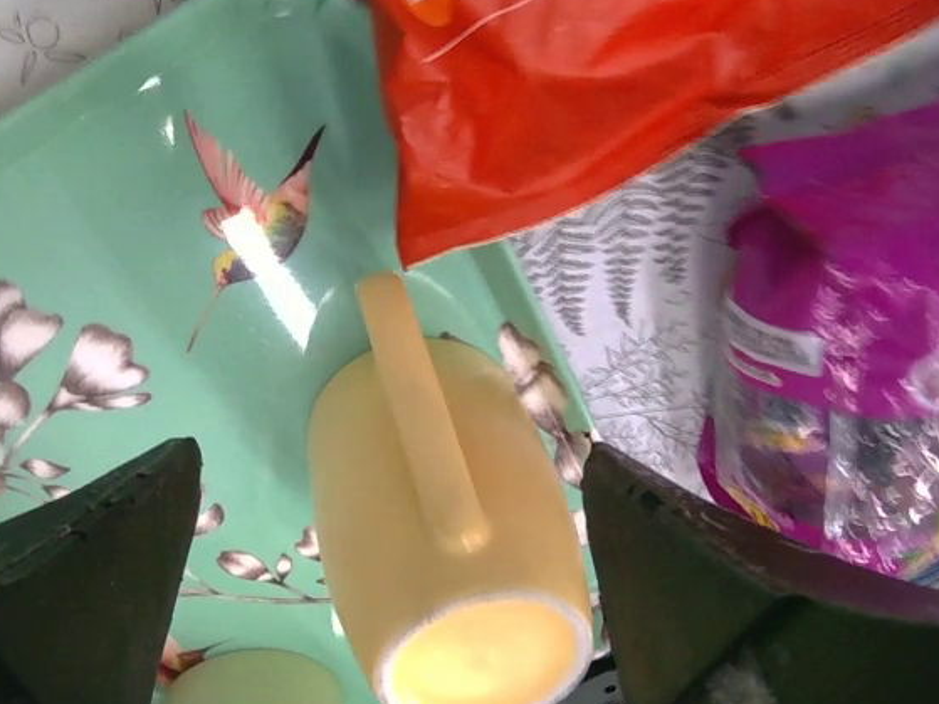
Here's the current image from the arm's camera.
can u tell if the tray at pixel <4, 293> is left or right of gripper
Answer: In this image, the tray at pixel <4, 293> sits on the gripper's left.
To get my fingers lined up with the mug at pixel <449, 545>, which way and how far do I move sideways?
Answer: The lateral offset of the mug at pixel <449, 545> from the gripper fingertips is 15 mm to the right.
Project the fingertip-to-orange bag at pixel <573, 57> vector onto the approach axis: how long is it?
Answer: The approach-axis offset between the TCP and the orange bag is 105 mm.
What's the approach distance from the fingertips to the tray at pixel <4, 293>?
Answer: Depth-wise, along the approach, the tray at pixel <4, 293> lies in front of the fingers by 76 mm.
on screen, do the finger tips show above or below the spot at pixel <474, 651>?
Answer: In the picture, the finger tips are above the spot at pixel <474, 651>.
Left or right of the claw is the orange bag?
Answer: The orange bag lies to the gripper's right.
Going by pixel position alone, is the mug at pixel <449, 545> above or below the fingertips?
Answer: The mug at pixel <449, 545> appears below the fingertips in the photo.
